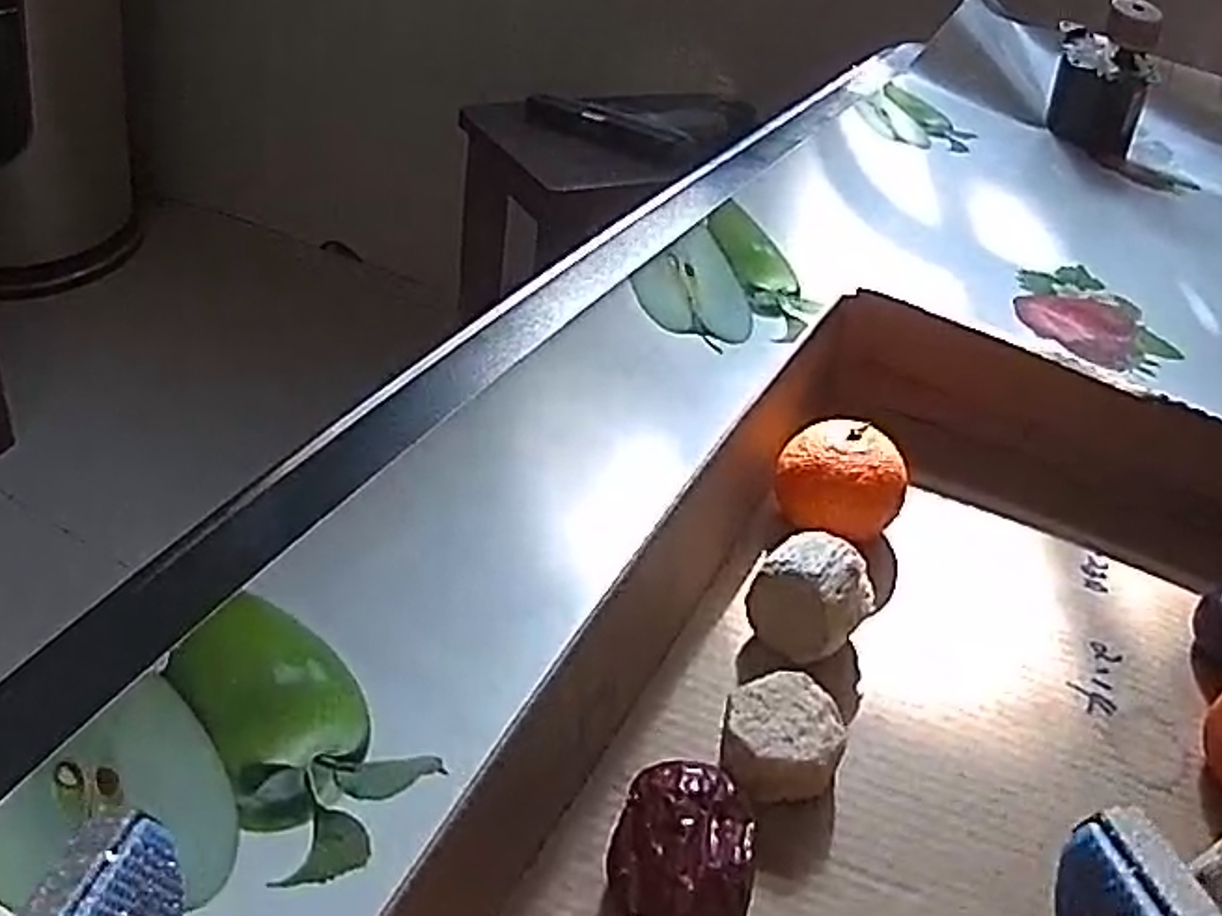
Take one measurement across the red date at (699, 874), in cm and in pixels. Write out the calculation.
Physical size ≈ 2.7 cm
Edge pixels: (609, 874), (752, 874)
Size in the image = 752 - 609 = 143 px
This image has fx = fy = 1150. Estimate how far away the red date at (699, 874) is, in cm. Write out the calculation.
Depth = focal length · physical size / size in the image = 1150 · 2.7 / 143 = 21.7 cm
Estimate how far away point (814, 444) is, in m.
0.30
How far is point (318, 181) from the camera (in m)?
1.85
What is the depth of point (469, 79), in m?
1.61
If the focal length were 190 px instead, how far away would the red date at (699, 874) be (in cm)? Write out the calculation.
Depth = focal length · physical size / size in the image = 190 · 2.7 / 143 = 3.6 cm
